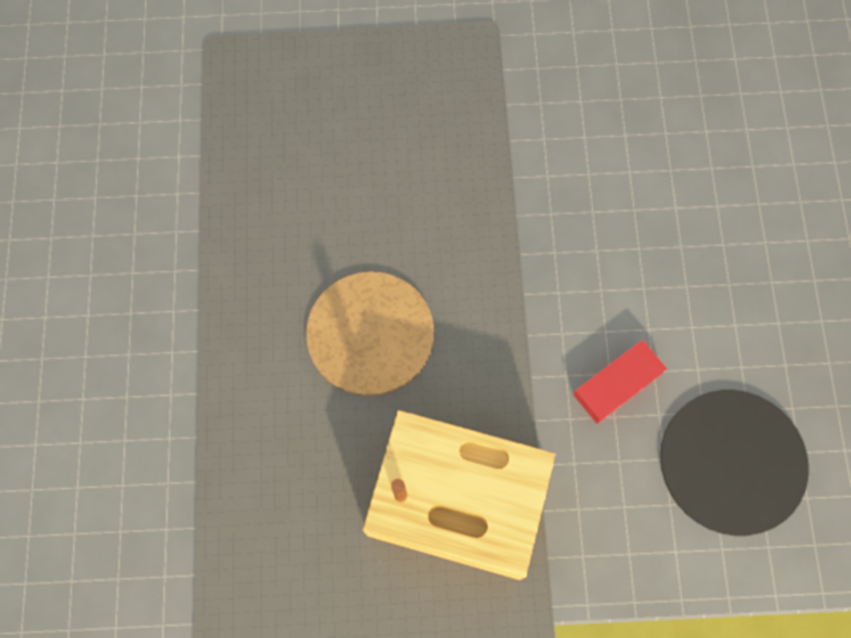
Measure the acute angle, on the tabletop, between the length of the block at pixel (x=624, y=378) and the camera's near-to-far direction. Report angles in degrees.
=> 55
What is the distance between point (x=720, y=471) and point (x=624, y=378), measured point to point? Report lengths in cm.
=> 8.4
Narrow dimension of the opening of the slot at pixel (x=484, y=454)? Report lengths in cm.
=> 1.3
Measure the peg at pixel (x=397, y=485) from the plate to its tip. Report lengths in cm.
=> 4.4
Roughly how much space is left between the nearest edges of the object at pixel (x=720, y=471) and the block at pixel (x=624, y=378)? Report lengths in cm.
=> 2.5
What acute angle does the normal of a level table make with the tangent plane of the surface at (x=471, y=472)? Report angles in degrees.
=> 90
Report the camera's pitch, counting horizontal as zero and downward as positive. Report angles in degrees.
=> 73
